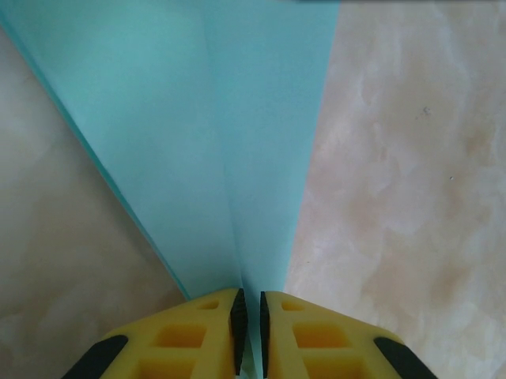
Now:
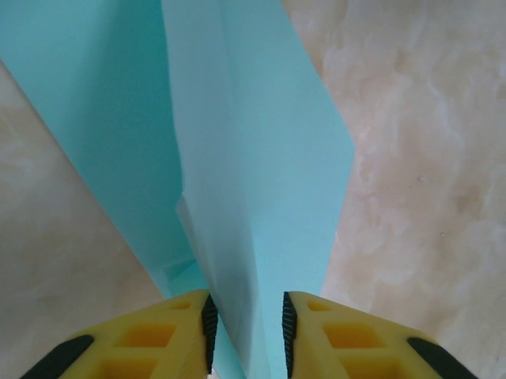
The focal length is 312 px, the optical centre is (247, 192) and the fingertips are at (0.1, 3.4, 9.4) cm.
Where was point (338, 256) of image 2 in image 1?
[341, 192]
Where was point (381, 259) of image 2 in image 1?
[388, 201]
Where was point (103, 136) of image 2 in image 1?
out of view
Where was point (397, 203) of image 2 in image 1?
[403, 135]
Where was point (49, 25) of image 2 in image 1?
out of view
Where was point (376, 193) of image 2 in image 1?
[380, 120]
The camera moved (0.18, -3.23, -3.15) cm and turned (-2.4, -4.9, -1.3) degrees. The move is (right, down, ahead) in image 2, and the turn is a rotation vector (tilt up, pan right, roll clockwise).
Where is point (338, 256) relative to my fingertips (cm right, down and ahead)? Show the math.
Same point in image 1: (341, 192)
Lens distortion: small
With the camera's turn undone = (341, 192) rotated by (2.4, 4.9, 1.3) degrees = (371, 181)
Parallax in y = 181 − 256 = -75 px
Pixels from centre = 181 − 192 = -11 px
Depth = (focal length × move down − pixels from centre × move ahead) ÷ parallax = (312 × (-3.23) − (-11) × (-3.15)) ÷ (-75) = (-1007.76 − 34.65) ÷ (-75) = -1042.41 ÷ (-75) = 13.9 cm
Right of the camera = (x − centre x) × depth ÷ focal length = (338 − 247) × 13.9 ÷ 312 = 4.1 cm
Down from the camera = (y − centre y) × depth ÷ focal length = (256 − 192) × 13.9 ÷ 312 = 2.9 cm
From the fingertips = (right, down, depth) − fingertips = (4.1, 2.9, 13.9) − (0.1, 3.4, 9.4) = (4.0, -0.5, 4.5) cm
Would the fingertips close on that exact spot? no
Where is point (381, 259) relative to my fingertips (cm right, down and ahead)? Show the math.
Same point in image 1: (388, 201)
Lens distortion: small
With the camera's turn undone = (388, 201) rotated by (2.4, 4.9, 1.3) degrees = (421, 192)
Parallax in y = 192 − 259 = -67 px
Pixels from centre = 192 − 192 = 0 px
Depth = (focal length × move down − pixels from centre × move ahead) ÷ parallax = (312 × (-3.23) − 0 × (-3.15)) ÷ (-67) = (-1007.76 − 0) ÷ (-67) = -1007.76 ÷ (-67) = 15.0 cm
Right of the camera = (x − centre x) × depth ÷ focal length = (381 − 247) × 15.0 ÷ 312 = 6.4 cm
Down from the camera = (y − centre y) × depth ÷ focal length = (259 − 192) × 15.0 ÷ 312 = 3.2 cm
From the fingertips = (right, down, depth) − fingertips = (6.4, 3.2, 15.0) − (0.1, 3.4, 9.4) = (6.3, -0.2, 5.6) cm
Would the fingertips close on that exact spot? no
